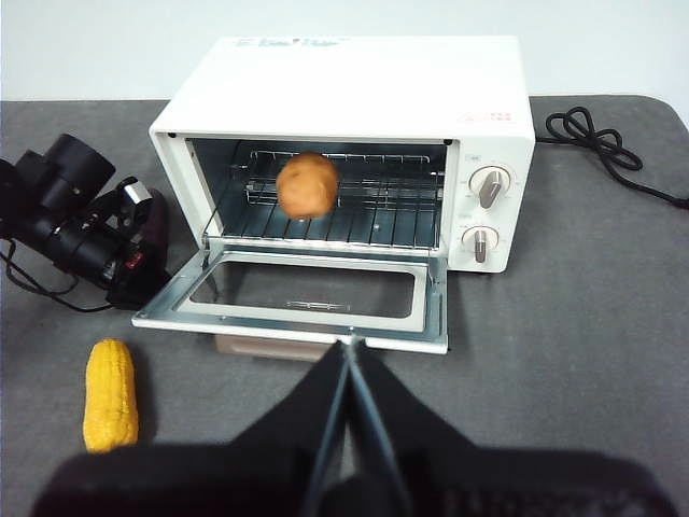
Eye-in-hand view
Width across the orange-brown potato, please. Use centimetres. Roughly is fine. Spell it out. seven centimetres
Please report the distance between the lens and the cream-white oven. Use centimetres. Roughly is fine. Spell it out. fifty centimetres
What's the distance to the orange-brown potato from the camera position? Use centimetres. Roughly is fine. Spell it out. fifty centimetres
Find the depth of the yellow corn cob. Use centimetres. Roughly is fine. Spell it out. forty-five centimetres
Between the oven door at x=290, y=324 and the cream-white oven at x=354, y=86, how far is it? Use centimetres. Roughly is fine. Spell it out. twenty-five centimetres
